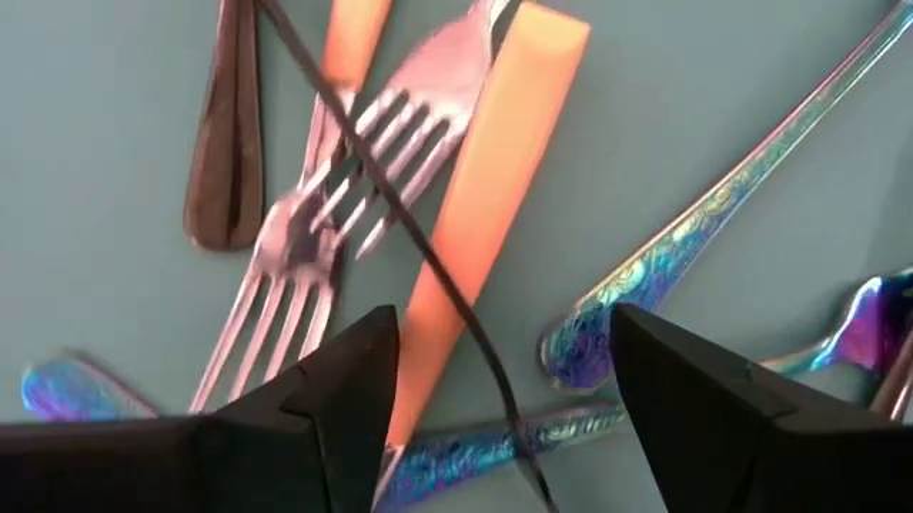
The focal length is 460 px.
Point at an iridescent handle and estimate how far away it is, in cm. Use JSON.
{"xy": [575, 358], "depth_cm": 12.3}
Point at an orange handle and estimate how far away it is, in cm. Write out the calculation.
Pixel: (350, 47)
Edge pixels: (328, 32), (376, 46)
Size in the image = √((376 − 328)² + (46 − 32)²) = 50 px
Physical size ≈ 1.2 cm
Depth = focal length × physical size / size in the image = 460 × 1.2 / 50 = 11.0 cm
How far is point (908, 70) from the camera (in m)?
0.12
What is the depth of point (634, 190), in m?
0.12
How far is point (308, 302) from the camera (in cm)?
12.3
